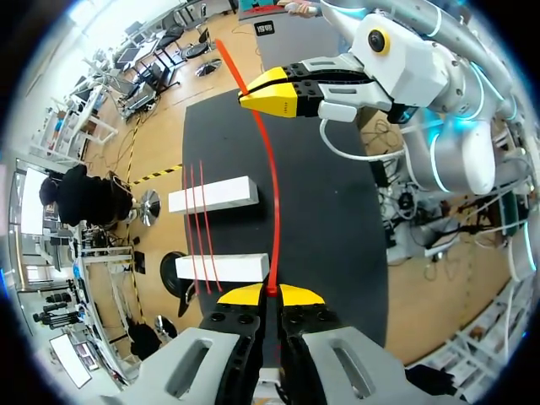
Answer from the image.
Measured from the camera, pixel (179, 89) sits behind pixel (286, 262) by 45.4 inches.
In the depth comparison of pixel (394, 81) and the black table located at (337, 211), the closer one is pixel (394, 81).
The estimated distance from the black table located at (337, 211) to pixel (299, 78) is 18.6 inches.
